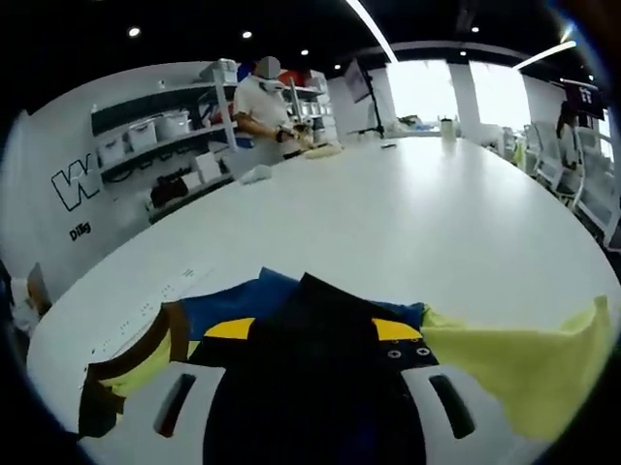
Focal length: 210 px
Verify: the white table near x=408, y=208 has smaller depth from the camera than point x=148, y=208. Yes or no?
yes
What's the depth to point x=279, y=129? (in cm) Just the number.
120.6
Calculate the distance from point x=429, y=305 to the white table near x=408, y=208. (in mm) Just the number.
182
